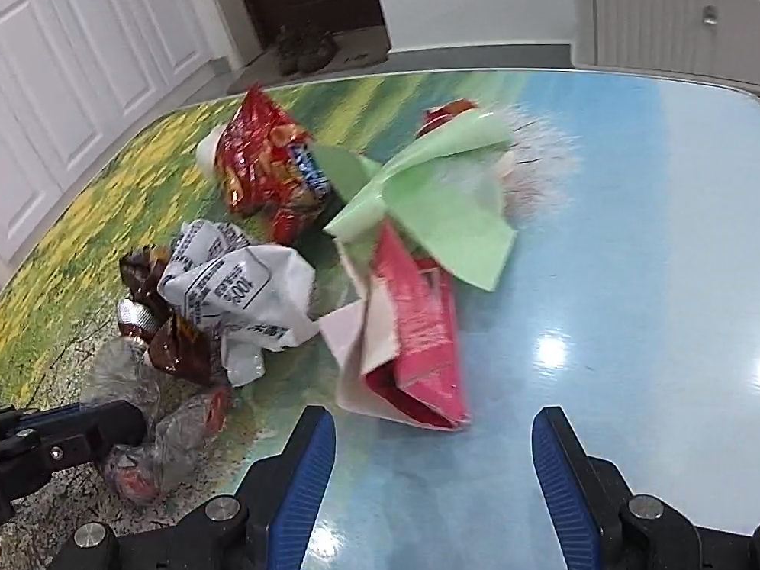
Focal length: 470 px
Let's figure out how wide the red packet at 409,323 is. -> Approx. 0.03 metres
